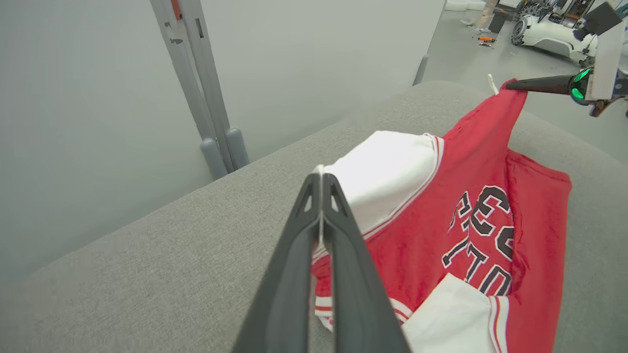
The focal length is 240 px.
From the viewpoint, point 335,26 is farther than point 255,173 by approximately 28.3 cm.
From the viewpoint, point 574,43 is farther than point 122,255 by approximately 148.8 cm.
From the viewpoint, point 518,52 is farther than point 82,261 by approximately 170.9 cm.
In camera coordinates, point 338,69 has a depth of 75.7 cm.
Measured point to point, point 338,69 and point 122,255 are 70.7 cm apart.
